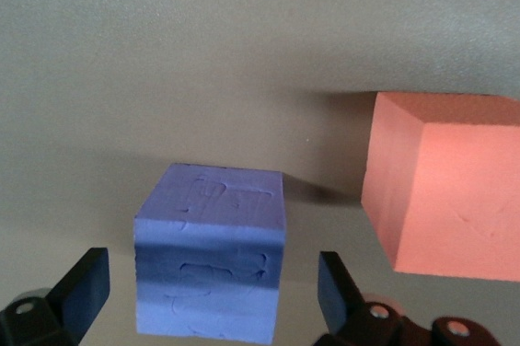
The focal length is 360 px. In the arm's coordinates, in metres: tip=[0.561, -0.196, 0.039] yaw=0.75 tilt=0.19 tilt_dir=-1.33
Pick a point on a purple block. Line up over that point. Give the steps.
Purple block: at (212, 252)
Where the gripper would land: (214, 268)
Error right in the picture: about 0.002 m
Error up in the picture: about 0.018 m
Picture right, in the arm's axes = (cos(yaw), sin(yaw)) = (cos(0.75), sin(0.75)) = (0.732, 0.682)
Picture up, in the arm's axes = (-sin(yaw), cos(yaw)) = (-0.682, 0.732)
Move = error right * picture right + error up * picture up = 0.002 * (0.732, 0.682) + 0.018 * (-0.682, 0.732) = (-0.011, 0.015) m
New position = tip + move = (0.561, -0.196) + (-0.011, 0.015) = (0.550, -0.181) m
Length of the move = sqrt((-0.011)^2 + 0.015^2) = 0.019 m
Already lined up (within 0.02 m)? 0.019 < 0.02, so yes
